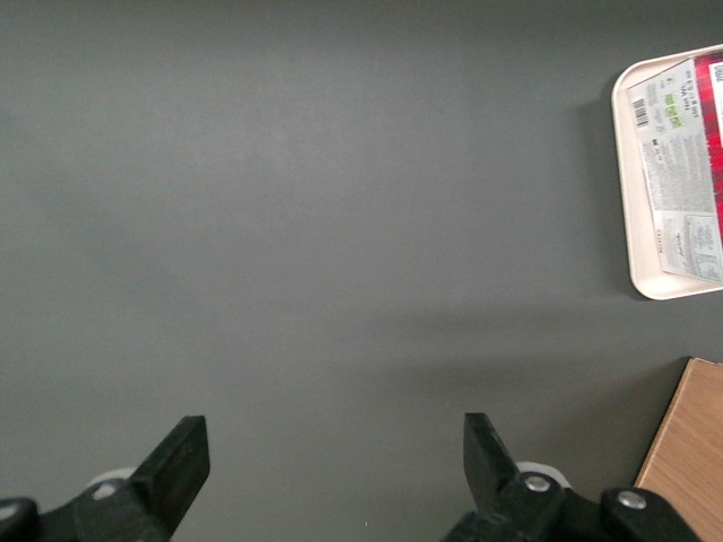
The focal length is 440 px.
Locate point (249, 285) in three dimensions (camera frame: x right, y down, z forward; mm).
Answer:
(-141, 10, 535)

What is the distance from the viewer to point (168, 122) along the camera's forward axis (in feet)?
1.668

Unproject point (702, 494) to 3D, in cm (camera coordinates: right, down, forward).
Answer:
(35.1, 22.6, 45.5)

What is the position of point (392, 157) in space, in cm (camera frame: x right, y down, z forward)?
(3.2, -13.8, 50.5)

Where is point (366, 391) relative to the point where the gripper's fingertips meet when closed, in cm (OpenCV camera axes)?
(1.5, 9.1, 38.7)

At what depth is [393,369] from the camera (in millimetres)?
545

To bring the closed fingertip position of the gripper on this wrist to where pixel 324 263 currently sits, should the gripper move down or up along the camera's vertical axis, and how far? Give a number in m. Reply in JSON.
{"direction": "up", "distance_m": 0.068}

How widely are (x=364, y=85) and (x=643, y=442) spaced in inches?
21.82

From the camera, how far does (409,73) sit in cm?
49.1

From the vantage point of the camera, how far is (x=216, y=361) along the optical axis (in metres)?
0.552

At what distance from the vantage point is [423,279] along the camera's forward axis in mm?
525

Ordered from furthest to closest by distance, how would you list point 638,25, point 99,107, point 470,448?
point 99,107, point 638,25, point 470,448

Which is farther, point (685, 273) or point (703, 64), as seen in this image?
point (685, 273)

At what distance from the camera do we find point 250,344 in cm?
54.7

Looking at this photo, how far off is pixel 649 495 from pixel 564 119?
485 millimetres

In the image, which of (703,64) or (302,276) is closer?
(703,64)

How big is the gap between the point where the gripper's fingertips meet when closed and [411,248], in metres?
0.373

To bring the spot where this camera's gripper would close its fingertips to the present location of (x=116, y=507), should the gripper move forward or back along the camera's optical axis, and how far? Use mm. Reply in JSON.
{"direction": "back", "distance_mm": 67}

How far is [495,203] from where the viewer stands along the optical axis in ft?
1.669

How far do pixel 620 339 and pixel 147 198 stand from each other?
59.6 centimetres

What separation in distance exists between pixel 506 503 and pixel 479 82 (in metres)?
0.486

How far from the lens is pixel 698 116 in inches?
15.52

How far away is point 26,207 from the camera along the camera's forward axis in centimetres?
53.0

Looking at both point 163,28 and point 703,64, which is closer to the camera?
point 703,64

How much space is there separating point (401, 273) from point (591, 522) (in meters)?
0.433

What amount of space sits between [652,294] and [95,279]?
0.673 meters

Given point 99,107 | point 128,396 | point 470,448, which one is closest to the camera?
point 470,448
